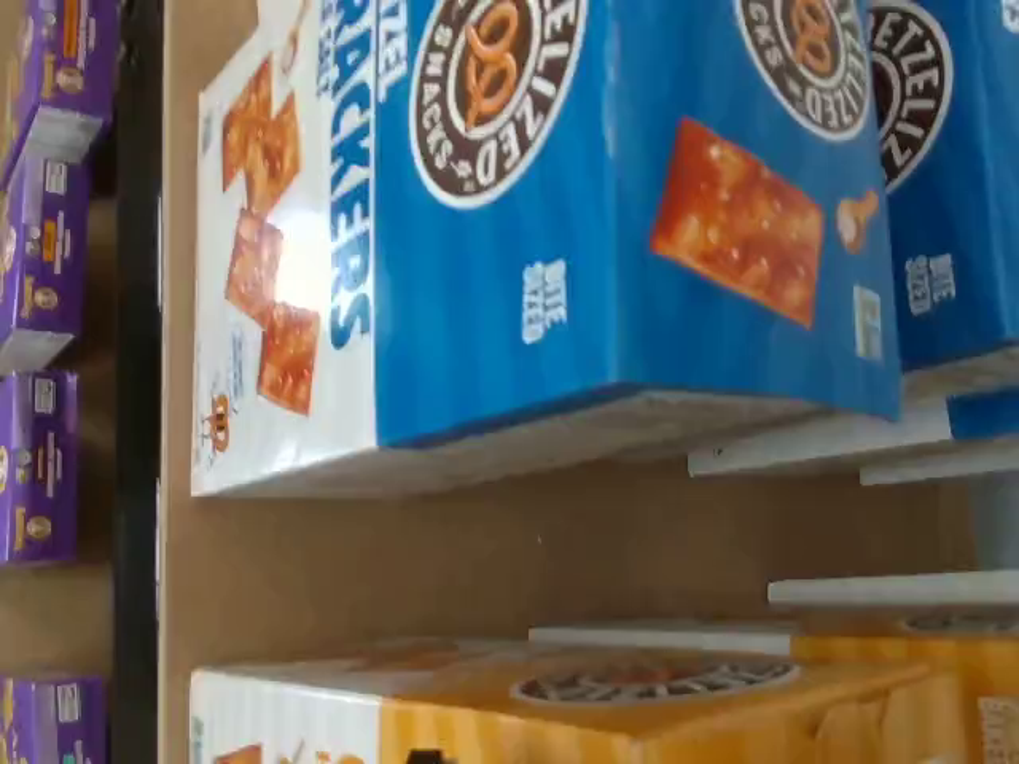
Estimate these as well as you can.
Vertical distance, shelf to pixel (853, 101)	8.6 inches
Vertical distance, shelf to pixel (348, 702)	4.8 inches
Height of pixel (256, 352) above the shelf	2.5 inches
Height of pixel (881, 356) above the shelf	8.5 inches
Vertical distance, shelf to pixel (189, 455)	0.0 inches
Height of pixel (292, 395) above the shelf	3.5 inches
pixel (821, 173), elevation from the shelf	8.6 inches
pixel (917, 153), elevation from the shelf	7.6 inches
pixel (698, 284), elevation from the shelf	8.5 inches
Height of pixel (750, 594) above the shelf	0.0 inches
